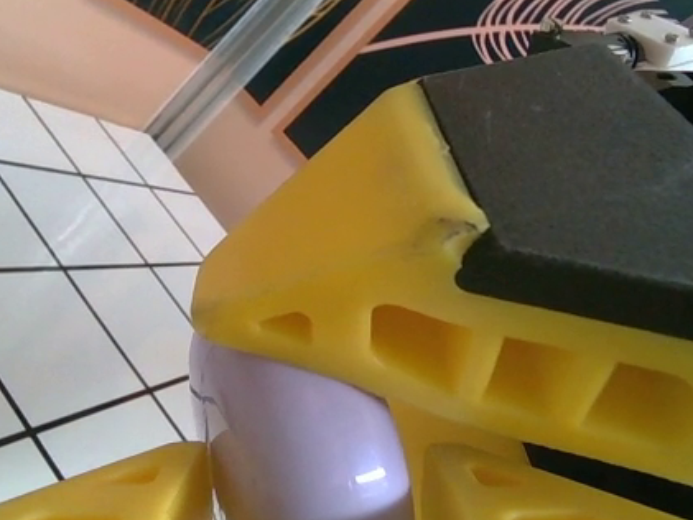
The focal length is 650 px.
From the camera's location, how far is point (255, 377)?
3.11 inches

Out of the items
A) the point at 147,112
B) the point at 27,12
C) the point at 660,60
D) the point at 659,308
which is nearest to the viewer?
the point at 659,308

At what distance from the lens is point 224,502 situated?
86 mm

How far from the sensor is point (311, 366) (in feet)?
0.253

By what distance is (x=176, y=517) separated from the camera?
0.075m

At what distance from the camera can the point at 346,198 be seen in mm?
75

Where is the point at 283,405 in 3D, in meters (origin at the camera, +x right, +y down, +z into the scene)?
(-0.007, 0.017, 0.076)

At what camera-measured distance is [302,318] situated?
7.6 centimetres

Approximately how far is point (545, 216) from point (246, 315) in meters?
0.035

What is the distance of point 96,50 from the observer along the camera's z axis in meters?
0.616

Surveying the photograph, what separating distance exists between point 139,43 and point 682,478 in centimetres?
68.2

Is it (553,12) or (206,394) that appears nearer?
(206,394)

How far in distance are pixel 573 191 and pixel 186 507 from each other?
2.29 inches

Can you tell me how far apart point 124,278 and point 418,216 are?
1.435 ft

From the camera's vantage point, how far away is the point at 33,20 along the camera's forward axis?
53.4 cm

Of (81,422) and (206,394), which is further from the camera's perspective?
(81,422)

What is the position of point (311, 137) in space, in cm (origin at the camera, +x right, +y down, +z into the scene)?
(-4.1, -14.4, 76.0)

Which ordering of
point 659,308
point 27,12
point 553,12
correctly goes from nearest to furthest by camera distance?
1. point 659,308
2. point 27,12
3. point 553,12

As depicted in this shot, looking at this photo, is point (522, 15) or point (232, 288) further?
point (522, 15)

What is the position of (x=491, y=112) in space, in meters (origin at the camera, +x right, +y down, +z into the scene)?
(0.018, -0.018, 0.080)

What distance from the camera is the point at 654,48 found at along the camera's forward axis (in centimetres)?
15.9

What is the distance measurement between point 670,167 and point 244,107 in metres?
0.751

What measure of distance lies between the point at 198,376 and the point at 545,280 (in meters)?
0.049
